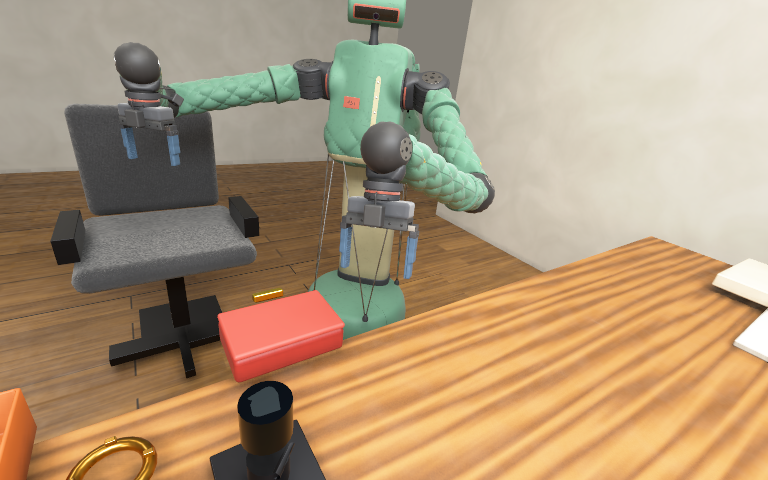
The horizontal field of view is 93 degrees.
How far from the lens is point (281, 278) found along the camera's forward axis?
7.611 feet

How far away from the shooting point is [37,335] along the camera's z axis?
65.76 inches

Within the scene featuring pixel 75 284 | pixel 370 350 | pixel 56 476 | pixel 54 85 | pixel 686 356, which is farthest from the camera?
pixel 54 85

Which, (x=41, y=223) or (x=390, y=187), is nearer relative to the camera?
(x=390, y=187)

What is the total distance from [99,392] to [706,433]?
1.882 metres

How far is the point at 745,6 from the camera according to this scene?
168.1 cm

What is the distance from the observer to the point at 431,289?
93.92 inches

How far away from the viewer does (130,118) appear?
0.818 m

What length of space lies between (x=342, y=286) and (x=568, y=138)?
71.92 inches

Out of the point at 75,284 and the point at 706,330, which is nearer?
the point at 706,330

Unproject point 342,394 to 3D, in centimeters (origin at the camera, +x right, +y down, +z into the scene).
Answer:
(-6.9, 25.8, 60.6)

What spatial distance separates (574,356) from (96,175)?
74.09 inches

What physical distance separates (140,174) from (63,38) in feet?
9.810

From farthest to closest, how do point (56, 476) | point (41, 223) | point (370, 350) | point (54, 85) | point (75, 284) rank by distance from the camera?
point (54, 85) → point (41, 223) → point (75, 284) → point (370, 350) → point (56, 476)

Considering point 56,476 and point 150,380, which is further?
point 150,380

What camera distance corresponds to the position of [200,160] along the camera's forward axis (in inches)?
68.72

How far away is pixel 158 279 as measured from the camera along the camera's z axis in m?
1.305

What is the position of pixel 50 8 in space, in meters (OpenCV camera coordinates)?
(-2.982, -2.070, 3.238)

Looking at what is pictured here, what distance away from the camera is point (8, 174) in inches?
137.56

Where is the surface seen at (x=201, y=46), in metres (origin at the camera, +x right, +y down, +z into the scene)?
(-1.991, -2.111, 3.951)

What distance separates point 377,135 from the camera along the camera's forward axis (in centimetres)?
58.0

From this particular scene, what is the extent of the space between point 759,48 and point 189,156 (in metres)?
2.691

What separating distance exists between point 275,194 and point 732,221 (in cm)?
349.5
